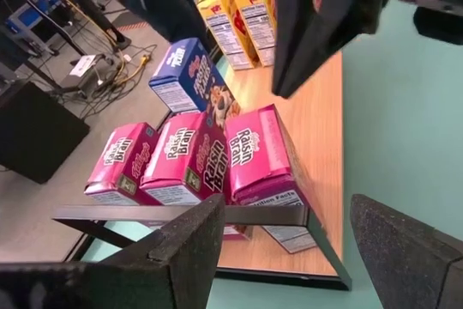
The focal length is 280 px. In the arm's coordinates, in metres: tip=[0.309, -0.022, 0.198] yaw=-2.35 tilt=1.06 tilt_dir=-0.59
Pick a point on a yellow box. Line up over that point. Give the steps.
Yellow box: at (223, 27)
Spot straight below the gripper: (304, 235)
Offset right in the picture: about -0.098 m
Offset up in the picture: about 0.351 m
Picture right, in the arm's axes = (cos(yaw), sin(yaw)) = (cos(-2.35), sin(-2.35)) = (-0.703, -0.711)
Picture up, in the arm's axes = (-sin(yaw), cos(yaw)) = (0.711, -0.703)
Move = offset right * picture right + offset up * picture up = -0.098 * (-0.703, -0.711) + 0.351 * (0.711, -0.703) = (0.318, -0.177) m
New position = tip + move = (0.309, -0.022) + (0.318, -0.177) = (0.627, -0.199) m
Distance to move = sqrt(0.318^2 + (-0.177)^2) = 0.364 m
Lined up before the move (within 0.02 m)? 0.364 >= 0.02, so no
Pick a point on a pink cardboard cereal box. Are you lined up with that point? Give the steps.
Pink cardboard cereal box: at (112, 188)
Spot straight below the gripper: (304, 235)
Offset right in the picture: about -0.157 m
Offset up in the picture: about 0.069 m
Picture right, in the arm's axes = (cos(yaw), sin(yaw)) = (cos(-2.35), sin(-2.35)) = (-0.703, -0.711)
Picture up, in the arm's axes = (-sin(yaw), cos(yaw)) = (0.711, -0.703)
Move = offset right * picture right + offset up * picture up = -0.157 * (-0.703, -0.711) + 0.069 * (0.711, -0.703) = (0.159, 0.063) m
New position = tip + move = (0.309, -0.022) + (0.159, 0.063) = (0.468, 0.041) m
Distance to move = sqrt(0.159^2 + 0.063^2) = 0.171 m
Lined up (within 0.02 m)? 0.171 >= 0.02, so no
